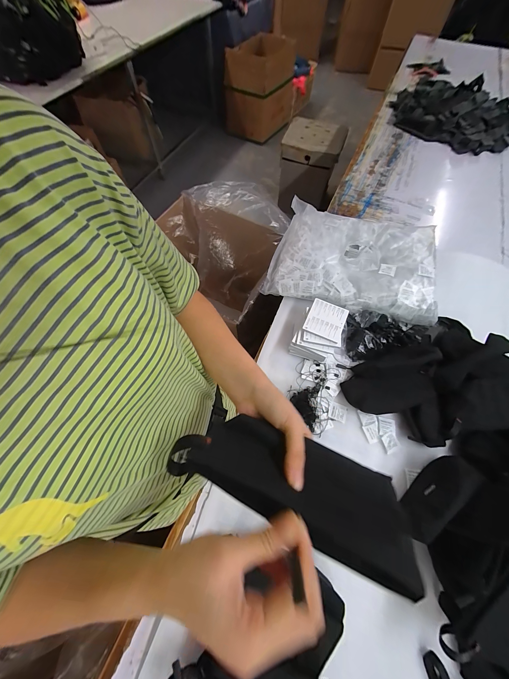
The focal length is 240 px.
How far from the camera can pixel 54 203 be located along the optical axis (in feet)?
0.515

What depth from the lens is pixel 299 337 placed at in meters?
0.571

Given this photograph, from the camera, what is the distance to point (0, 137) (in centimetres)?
13.5

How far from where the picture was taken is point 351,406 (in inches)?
21.88

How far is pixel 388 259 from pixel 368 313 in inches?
8.02

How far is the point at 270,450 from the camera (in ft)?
0.757

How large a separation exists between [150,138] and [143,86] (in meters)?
0.322

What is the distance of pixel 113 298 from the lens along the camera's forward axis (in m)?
0.189

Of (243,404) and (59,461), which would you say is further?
(243,404)

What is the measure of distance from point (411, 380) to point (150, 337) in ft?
1.859

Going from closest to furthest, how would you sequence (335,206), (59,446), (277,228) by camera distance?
(59,446)
(335,206)
(277,228)

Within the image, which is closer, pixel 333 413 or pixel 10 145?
pixel 10 145

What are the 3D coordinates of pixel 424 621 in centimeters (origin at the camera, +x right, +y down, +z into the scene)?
(29.2, 48.3, 40.5)

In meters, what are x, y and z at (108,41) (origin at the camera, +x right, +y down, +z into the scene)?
(-0.879, -1.792, 1.420)

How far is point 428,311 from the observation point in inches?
24.01

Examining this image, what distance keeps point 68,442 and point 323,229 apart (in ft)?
2.519

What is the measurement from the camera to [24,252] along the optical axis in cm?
14.8

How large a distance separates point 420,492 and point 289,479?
16.33 inches

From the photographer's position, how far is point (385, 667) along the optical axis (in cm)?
38.2

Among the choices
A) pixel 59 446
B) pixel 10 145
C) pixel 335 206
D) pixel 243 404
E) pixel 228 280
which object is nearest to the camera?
pixel 10 145

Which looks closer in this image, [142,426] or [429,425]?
[142,426]

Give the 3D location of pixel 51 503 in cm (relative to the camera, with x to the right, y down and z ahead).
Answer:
(-14.7, 11.9, 17.1)

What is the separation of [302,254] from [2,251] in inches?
24.80
